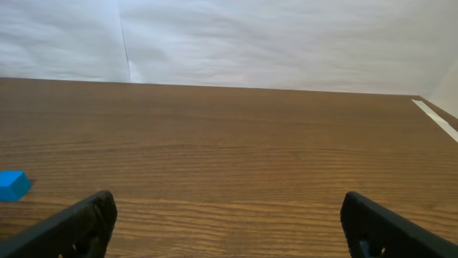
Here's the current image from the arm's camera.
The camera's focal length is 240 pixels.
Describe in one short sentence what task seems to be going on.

An open gripper seems to be getting ready to pick up a small block.

How far forward of the tool tip is the blue cube near [13, 184], along the tool axis? (Unit: m) Answer in JSON.

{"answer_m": 0.144}

Relative to the gripper, is the blue cube near [13, 184] on the left? Answer in JSON.

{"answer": true}

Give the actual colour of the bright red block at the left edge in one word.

Blue

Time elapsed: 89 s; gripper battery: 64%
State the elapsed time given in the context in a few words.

89 seconds

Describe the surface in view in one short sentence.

It is a brown wood-grain tabletop with a white backdrop behind it.

